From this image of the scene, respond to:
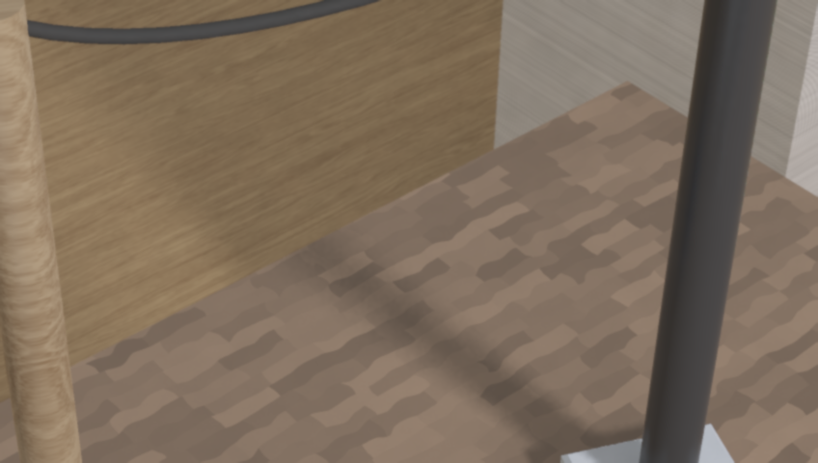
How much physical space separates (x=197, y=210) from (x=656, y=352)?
5.696 ft

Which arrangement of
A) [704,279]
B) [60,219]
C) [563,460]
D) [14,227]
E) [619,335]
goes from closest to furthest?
[14,227], [704,279], [563,460], [619,335], [60,219]

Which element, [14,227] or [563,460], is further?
[563,460]

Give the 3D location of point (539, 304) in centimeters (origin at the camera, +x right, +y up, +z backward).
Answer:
(6.0, -3.3, -85.8)

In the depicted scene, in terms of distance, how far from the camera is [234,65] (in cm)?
265.8

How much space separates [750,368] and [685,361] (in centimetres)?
14.4

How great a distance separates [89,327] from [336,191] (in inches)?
15.45

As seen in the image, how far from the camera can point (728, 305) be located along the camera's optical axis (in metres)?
0.860

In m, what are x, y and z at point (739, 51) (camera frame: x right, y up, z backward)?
(0.107, 0.058, -0.606)

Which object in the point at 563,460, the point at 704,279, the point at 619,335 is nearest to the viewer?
the point at 704,279

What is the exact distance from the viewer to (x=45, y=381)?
1.985ft

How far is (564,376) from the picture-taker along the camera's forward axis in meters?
0.821

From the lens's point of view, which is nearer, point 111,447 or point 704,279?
point 704,279

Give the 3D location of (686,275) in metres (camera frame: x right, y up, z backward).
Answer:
(0.099, -0.016, -0.668)

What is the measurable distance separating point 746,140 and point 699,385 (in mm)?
112

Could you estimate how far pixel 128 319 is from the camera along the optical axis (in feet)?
7.330

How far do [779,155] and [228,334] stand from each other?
0.601 meters

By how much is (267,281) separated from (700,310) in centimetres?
25.5

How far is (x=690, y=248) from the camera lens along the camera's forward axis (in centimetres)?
66.1

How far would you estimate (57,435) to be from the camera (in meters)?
0.622

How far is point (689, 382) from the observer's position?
0.699 metres

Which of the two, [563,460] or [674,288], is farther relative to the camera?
[563,460]

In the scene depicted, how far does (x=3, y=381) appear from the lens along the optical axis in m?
2.147
